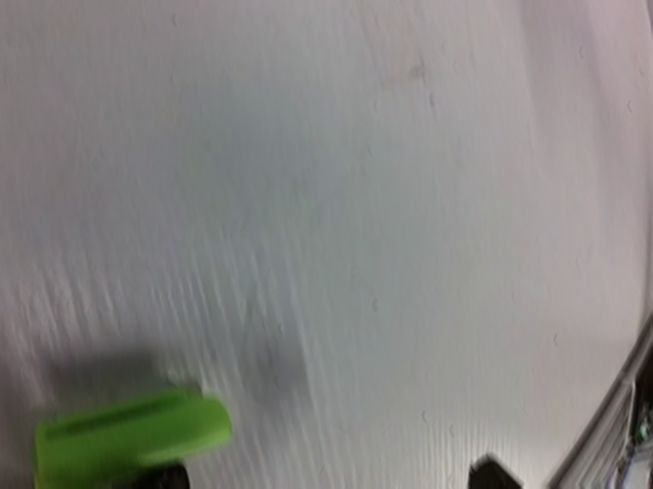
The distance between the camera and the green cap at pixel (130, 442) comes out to 8 centimetres.
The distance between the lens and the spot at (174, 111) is 9 centimetres.
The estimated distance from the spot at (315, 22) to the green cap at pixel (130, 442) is 11 centimetres.
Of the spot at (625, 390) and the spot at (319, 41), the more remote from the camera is the spot at (625, 390).
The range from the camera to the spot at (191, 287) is 10 centimetres.
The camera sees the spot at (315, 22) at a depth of 12 centimetres.
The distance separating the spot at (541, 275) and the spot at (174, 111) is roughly 19 centimetres.
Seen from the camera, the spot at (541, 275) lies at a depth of 22 centimetres.
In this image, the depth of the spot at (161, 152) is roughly 9 centimetres.
